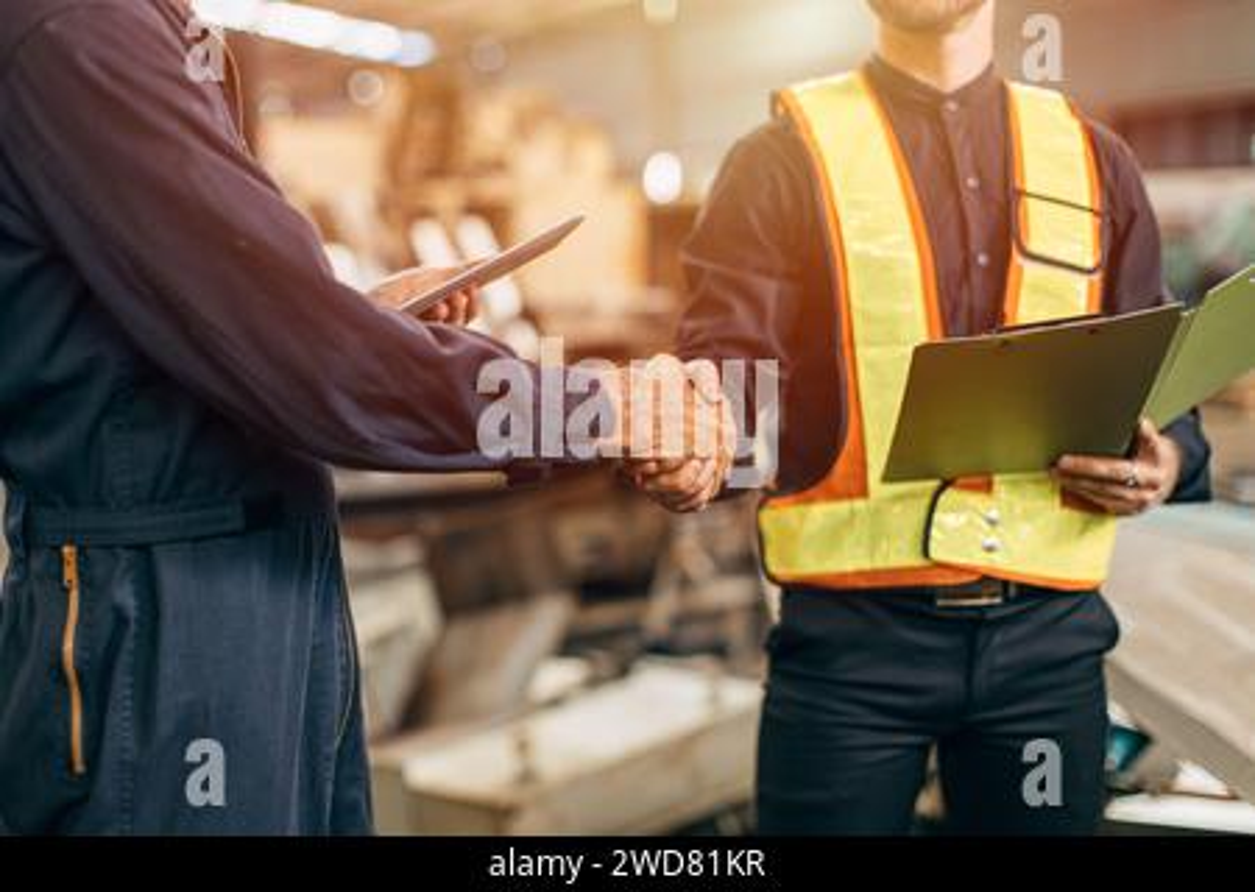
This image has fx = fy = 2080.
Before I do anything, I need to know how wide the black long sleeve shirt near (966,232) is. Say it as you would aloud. fifty-two centimetres
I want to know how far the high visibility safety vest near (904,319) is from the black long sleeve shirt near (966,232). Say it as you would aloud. twelve centimetres
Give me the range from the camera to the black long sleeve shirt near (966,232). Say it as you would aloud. two hundred twenty-seven centimetres
